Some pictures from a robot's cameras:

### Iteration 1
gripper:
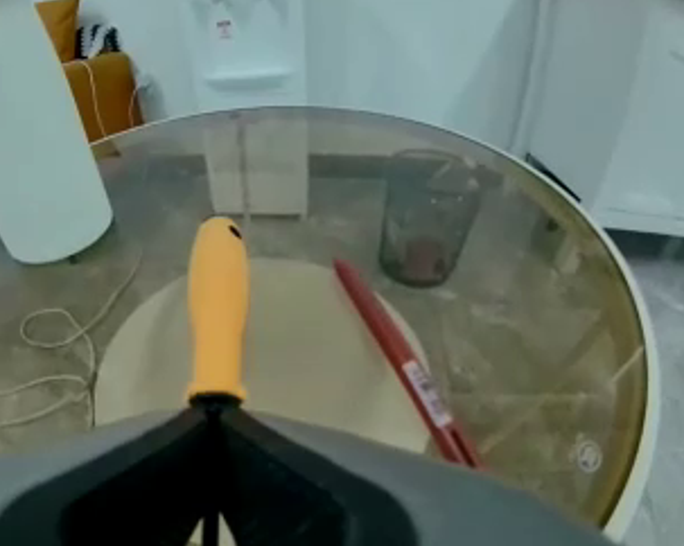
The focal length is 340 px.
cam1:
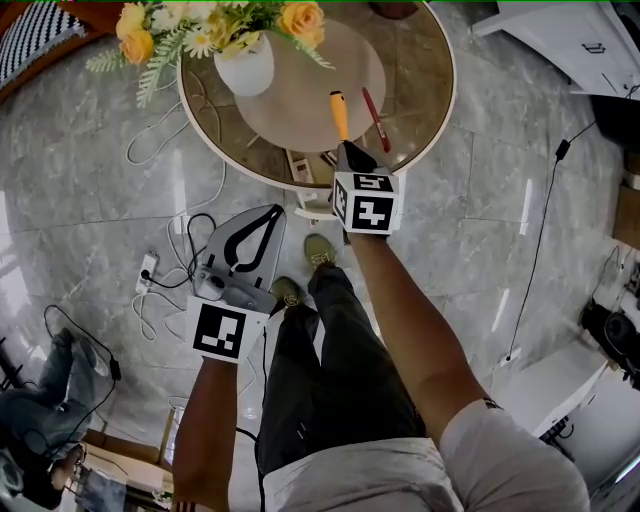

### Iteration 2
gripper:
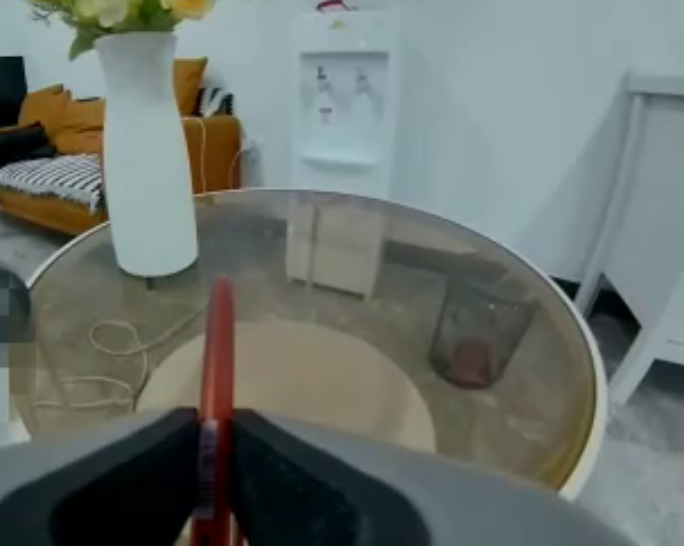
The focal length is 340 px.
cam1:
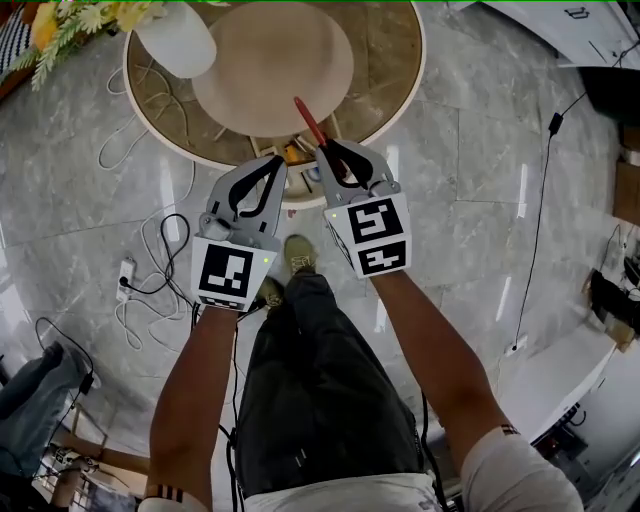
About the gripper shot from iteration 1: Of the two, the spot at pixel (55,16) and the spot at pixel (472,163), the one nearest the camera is the spot at pixel (472,163).
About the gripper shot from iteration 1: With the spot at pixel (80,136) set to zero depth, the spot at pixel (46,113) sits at -1.3 in.
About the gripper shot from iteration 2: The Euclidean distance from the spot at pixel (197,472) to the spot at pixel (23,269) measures 58.6 in.
